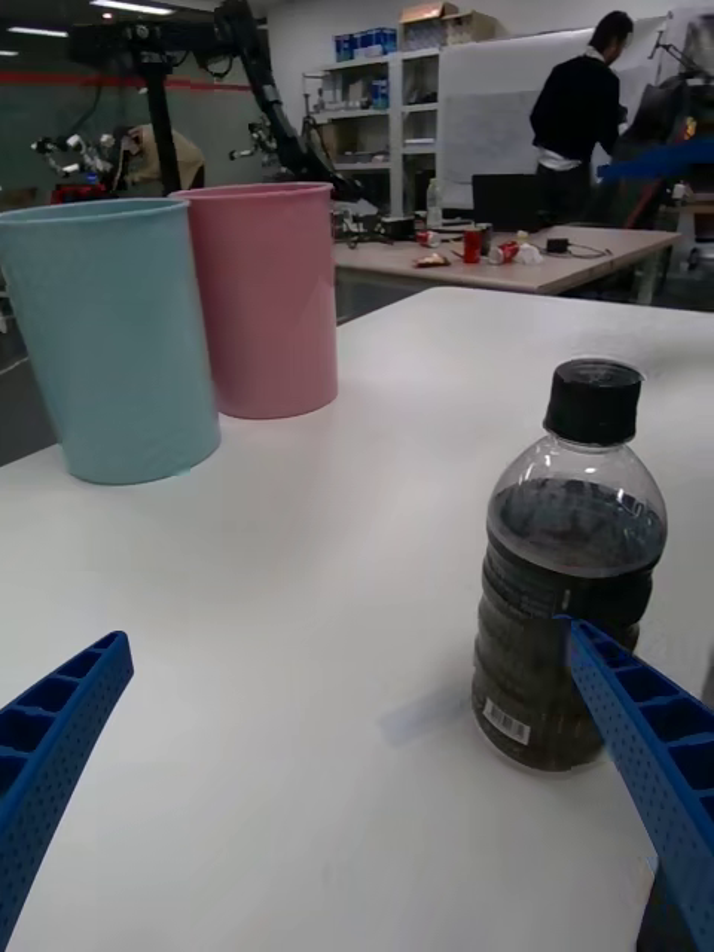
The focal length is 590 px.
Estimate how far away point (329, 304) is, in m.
0.627
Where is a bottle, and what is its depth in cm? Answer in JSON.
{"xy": [571, 595], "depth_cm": 21.7}
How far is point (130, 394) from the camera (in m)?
0.486
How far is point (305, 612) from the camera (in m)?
0.372
